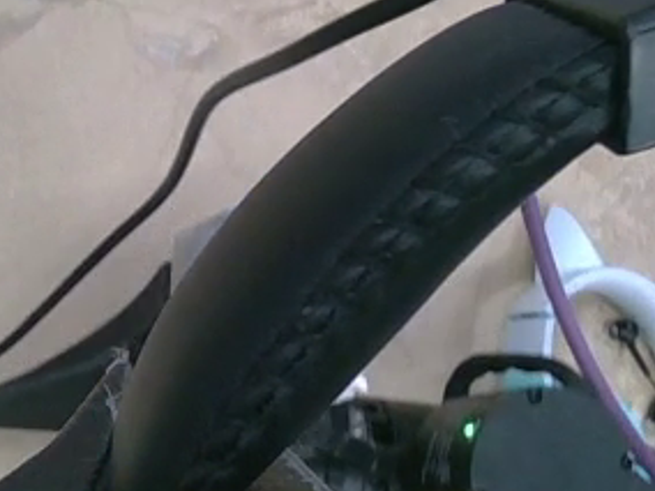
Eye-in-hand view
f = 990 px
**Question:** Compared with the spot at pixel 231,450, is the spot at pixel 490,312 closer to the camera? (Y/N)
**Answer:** N

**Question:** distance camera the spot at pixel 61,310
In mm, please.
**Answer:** 454 mm

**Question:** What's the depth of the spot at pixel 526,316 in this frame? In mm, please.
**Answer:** 574 mm

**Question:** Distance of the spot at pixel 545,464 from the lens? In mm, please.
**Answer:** 300 mm

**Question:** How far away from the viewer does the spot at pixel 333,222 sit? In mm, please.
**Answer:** 80 mm

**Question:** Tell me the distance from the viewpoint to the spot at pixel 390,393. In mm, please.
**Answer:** 546 mm

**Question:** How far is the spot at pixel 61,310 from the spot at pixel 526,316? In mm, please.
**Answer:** 265 mm

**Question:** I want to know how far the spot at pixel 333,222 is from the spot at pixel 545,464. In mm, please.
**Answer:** 238 mm

